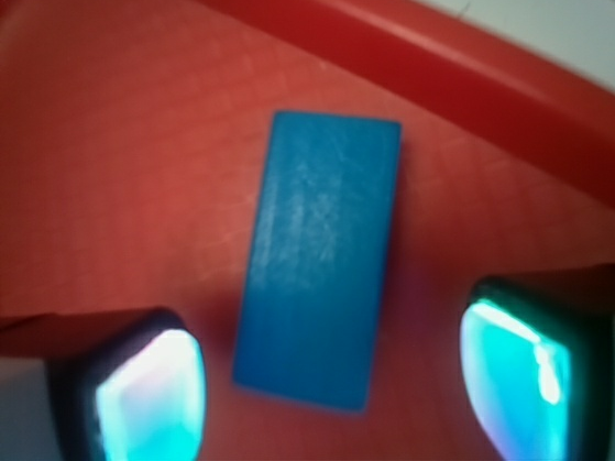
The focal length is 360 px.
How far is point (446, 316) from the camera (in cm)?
9.2
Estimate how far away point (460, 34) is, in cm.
8.6
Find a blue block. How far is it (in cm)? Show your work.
Location: (318, 260)
Endpoints: (250, 250), (385, 268)
Size in the image = √((385 - 250)² + (268 - 250)²) = 136 px
Real size ≈ 3.4 cm
Depth = focal length × real size / size in the image = 360 × 3.4 / 136 = 9.0 cm
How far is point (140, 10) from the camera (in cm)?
11.3
